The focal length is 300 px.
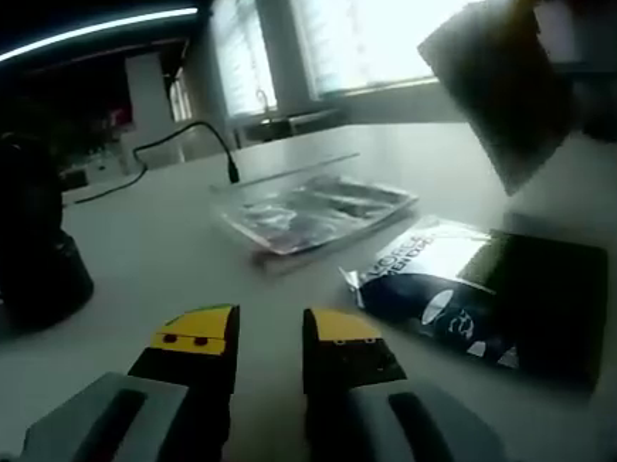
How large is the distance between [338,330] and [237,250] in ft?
0.66

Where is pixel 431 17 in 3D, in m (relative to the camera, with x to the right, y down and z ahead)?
(0.657, -0.983, 1.096)

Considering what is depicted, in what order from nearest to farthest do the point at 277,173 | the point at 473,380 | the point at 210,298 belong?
the point at 473,380, the point at 210,298, the point at 277,173

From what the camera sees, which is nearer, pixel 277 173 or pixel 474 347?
pixel 474 347

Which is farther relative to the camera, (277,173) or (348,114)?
(348,114)

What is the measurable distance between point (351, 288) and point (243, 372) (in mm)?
87

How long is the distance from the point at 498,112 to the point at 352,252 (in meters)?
0.17

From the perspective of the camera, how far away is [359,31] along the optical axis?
1.54 meters

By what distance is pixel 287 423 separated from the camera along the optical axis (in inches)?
4.12

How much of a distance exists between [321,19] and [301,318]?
222.0 centimetres

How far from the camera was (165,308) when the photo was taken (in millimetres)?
200

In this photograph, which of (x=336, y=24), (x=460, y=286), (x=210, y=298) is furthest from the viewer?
(x=336, y=24)

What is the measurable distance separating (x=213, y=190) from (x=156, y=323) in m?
0.40

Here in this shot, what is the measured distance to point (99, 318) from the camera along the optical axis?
0.609 ft

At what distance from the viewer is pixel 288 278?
0.718ft

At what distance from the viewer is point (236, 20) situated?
280.9cm

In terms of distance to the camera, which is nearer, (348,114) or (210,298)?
(210,298)

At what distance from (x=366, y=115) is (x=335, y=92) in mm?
361

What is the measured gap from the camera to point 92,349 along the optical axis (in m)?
0.15

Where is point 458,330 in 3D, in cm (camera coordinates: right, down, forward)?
(7.3, 5.0, 12.7)

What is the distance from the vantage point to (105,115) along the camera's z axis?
152.01 inches

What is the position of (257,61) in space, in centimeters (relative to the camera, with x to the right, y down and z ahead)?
(-51.0, -180.4, 280.5)

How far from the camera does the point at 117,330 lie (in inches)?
6.76
